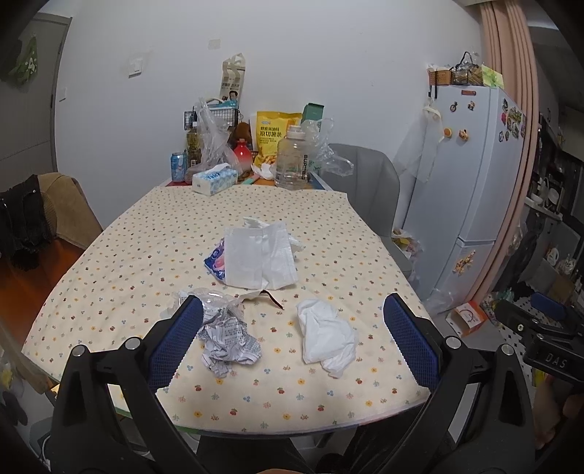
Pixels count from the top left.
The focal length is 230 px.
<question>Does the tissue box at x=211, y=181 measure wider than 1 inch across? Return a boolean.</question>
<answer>true</answer>
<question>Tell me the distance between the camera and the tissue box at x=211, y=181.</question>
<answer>approx. 25.1 inches</answer>
